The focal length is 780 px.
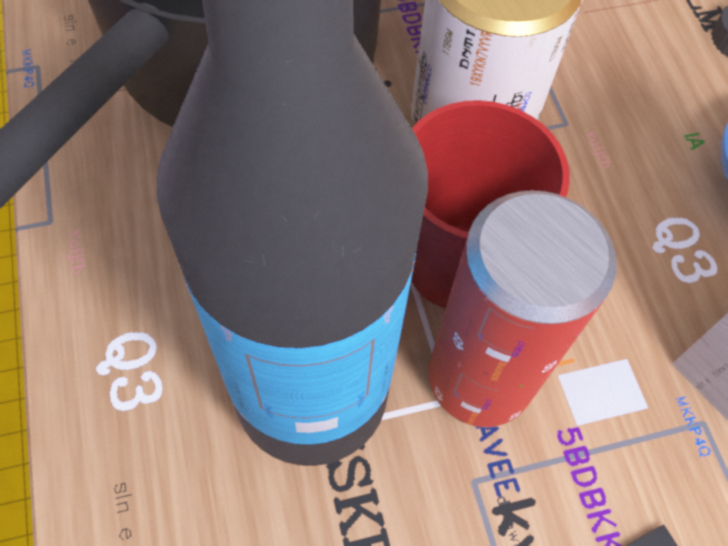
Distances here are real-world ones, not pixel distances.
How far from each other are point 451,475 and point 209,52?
0.834 ft

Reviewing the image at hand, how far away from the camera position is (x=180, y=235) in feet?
0.67

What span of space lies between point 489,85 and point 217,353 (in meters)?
0.20

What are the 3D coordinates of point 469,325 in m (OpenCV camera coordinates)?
(0.040, 0.020, 0.292)

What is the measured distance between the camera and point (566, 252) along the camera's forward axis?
0.27 metres

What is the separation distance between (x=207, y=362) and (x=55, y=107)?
14.0cm

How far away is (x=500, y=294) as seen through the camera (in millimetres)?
263

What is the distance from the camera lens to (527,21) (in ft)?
1.15

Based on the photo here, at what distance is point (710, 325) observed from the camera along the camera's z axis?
0.41 metres

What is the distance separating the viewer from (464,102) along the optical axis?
351 millimetres

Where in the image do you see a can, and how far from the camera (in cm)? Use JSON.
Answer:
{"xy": [518, 304], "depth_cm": 26.1}

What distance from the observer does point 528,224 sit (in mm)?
274

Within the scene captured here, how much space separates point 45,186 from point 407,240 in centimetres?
29.5

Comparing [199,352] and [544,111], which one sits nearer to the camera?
[199,352]

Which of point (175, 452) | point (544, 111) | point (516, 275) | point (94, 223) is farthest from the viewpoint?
point (544, 111)

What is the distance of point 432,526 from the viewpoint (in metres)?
0.35

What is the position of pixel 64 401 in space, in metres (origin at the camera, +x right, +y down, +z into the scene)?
(-0.146, 0.062, 0.376)

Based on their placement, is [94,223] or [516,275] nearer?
[516,275]
